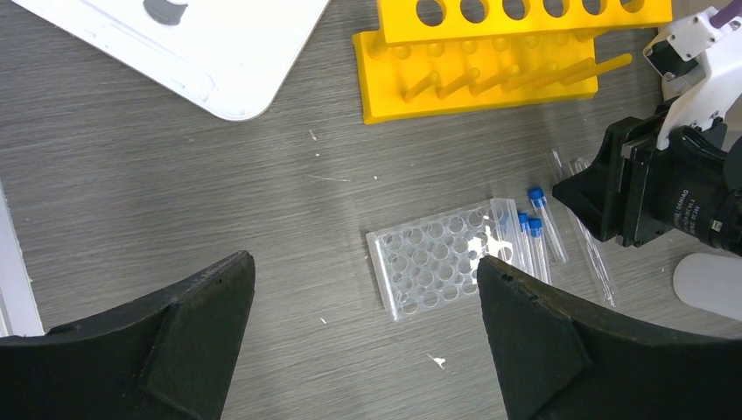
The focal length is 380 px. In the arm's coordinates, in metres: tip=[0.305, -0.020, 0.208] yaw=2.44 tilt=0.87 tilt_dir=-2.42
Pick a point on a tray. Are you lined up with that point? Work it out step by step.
Tray: at (437, 262)
Where the gripper would land if lowered vertically: (329, 229)
Gap right in the picture ≈ 0.102 m
Gap up in the picture ≈ -0.032 m
Picture right, in the arm's axes = (cos(yaw), sin(yaw)) = (cos(2.44), sin(2.44)) = (-0.764, 0.645)
Picture up, in the arm's axes = (-sin(yaw), cos(yaw)) = (-0.645, -0.764)
Move = gap right · picture right + gap up · picture up = 0.102 · (-0.764, 0.645) + (-0.032) · (-0.645, -0.764) = (-0.057, 0.090) m
Target = tip + move = (0.305, -0.020) + (-0.057, 0.090) = (0.248, 0.070) m
Distance to move = √((-0.057)² + 0.090²) = 0.107 m
Lined up (within 0.02 m)? 0.107 ≥ 0.02, so no
